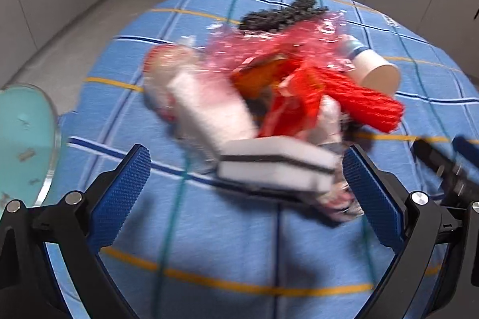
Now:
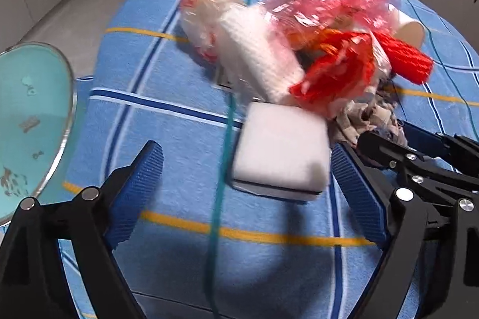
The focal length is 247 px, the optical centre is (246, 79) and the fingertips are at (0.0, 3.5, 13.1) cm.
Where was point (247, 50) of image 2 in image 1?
[196, 114]
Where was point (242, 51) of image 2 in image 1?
[191, 115]
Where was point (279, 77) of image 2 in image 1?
[231, 138]
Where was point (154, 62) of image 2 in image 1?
[123, 114]
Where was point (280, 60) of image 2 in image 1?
[232, 121]
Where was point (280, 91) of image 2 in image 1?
[232, 151]
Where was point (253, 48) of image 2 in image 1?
[202, 112]
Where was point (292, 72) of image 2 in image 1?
[245, 132]
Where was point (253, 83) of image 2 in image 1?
[205, 144]
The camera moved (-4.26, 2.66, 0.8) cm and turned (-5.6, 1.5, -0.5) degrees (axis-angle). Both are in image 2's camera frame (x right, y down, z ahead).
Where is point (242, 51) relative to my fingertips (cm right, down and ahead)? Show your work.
In image 1: (191, 115)
Lens distortion: small
Without the rotation = (191, 115) rotated by (5.6, -1.5, 0.5) degrees = (185, 90)
Parallax in x = 185 - 242 = -57 px
Pixels from centre = 185 - 246 = -61 px
Depth = (focal length × move right - pixels from centre × move ahead) / parallax = (247 × (-4.26) - (-61) × 0.8) / (-57) = (-1052.22 - (-48.8)) / (-57) = -1003.42 / (-57) = 17.6 cm
Right of the camera = (x - centre x) × depth / focal length = (242 - 246) × 17.6 / 247 = -0.3 cm
Down from the camera = (y - centre y) × depth / focal length = (51 - 79) × 17.6 / 247 = -2.0 cm
From the fingertips = (right, down, depth) - fingertips = (-0.3, -2.0, 17.6) - (0.0, 3.5, 13.1) = (-0.3, -5.5, 4.5) cm
Between the fingers? no
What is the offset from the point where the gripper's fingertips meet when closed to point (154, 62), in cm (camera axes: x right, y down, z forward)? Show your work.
In image 1: (123, 114)
Lens distortion: too large to triangulate
Depth by eye ≈ 20.2 cm
Right of the camera ≈ -7.9 cm
Down from the camera ≈ -1.5 cm
From the fingertips = (right, down, depth) - fingertips = (-7.9, -1.5, 20.2) - (0.0, 3.5, 13.1) = (-7.9, -5.0, 7.1) cm
Between the fingers? no
